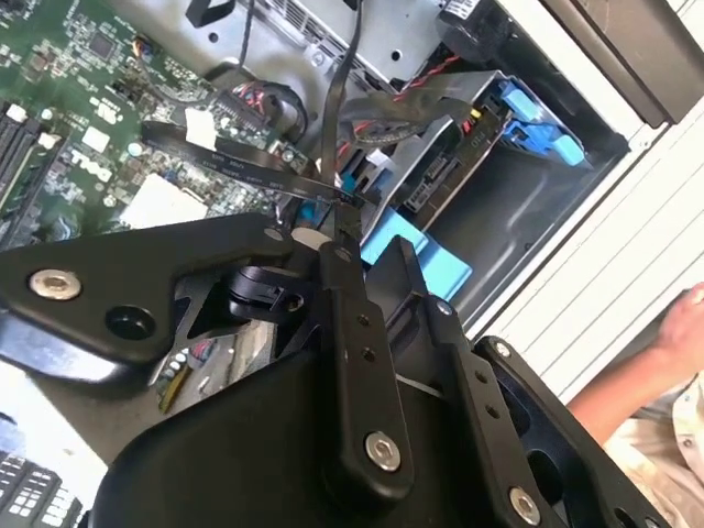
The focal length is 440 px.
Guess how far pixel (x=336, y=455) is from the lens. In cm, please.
around 6.2 cm
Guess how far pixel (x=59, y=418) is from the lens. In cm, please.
around 6.1 cm
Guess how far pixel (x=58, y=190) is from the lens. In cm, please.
around 29.2 cm
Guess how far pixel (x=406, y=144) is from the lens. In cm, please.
around 22.3 cm
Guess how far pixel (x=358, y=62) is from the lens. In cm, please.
around 22.8 cm
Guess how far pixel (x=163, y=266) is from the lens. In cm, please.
around 8.2 cm
